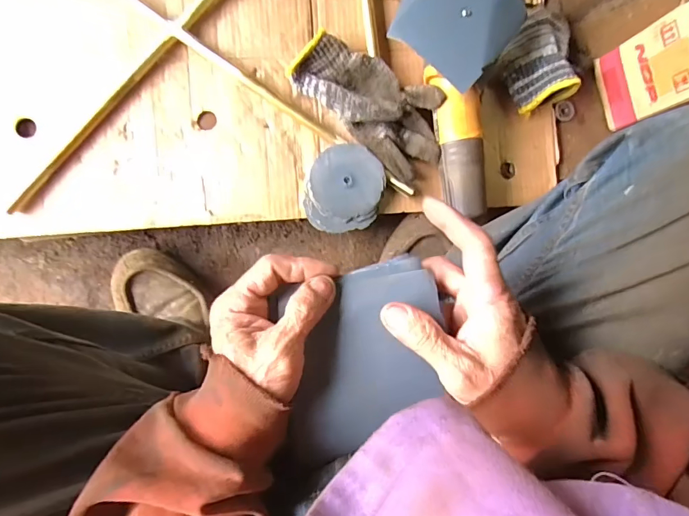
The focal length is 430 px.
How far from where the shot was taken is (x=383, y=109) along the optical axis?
537mm

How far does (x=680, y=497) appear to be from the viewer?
256 mm

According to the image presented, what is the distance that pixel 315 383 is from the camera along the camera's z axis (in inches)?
12.33

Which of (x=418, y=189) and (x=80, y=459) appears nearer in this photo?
(x=80, y=459)

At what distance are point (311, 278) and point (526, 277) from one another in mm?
182

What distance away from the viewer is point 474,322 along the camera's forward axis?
0.930 feet

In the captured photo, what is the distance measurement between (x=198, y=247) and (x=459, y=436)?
493 mm

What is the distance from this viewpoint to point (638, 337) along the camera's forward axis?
31.2cm

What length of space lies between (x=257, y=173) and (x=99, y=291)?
27.5 centimetres

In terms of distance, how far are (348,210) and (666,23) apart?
1.388ft

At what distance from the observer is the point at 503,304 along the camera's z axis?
0.898 feet

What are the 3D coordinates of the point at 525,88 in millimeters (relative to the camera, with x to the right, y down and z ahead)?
(240, -225, 569)

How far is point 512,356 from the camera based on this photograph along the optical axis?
0.27 meters

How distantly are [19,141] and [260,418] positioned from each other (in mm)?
494

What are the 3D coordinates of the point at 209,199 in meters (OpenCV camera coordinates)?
(-0.177, -0.076, 0.560)

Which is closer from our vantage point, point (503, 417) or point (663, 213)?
point (503, 417)

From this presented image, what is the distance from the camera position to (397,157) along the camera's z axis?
55.9cm

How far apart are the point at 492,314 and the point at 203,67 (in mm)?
478

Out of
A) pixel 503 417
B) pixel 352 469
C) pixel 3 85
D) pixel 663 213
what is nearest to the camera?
pixel 352 469

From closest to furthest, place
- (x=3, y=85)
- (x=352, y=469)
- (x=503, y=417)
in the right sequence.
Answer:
(x=352, y=469) < (x=503, y=417) < (x=3, y=85)

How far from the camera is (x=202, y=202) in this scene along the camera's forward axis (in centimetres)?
55.9

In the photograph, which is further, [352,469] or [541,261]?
[541,261]

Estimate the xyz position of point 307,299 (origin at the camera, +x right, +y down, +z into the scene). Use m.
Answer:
(-0.026, 0.029, 0.295)
